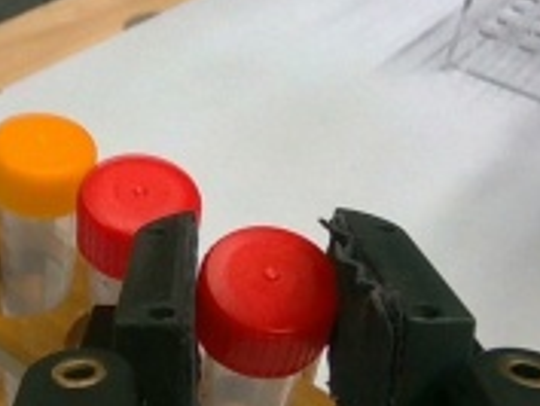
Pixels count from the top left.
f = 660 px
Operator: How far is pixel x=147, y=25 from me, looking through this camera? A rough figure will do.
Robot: 44 centimeters.
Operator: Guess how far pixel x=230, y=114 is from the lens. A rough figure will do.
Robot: 37 centimeters.
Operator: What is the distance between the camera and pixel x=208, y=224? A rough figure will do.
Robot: 30 centimeters.
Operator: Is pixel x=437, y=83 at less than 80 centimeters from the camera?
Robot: Yes.
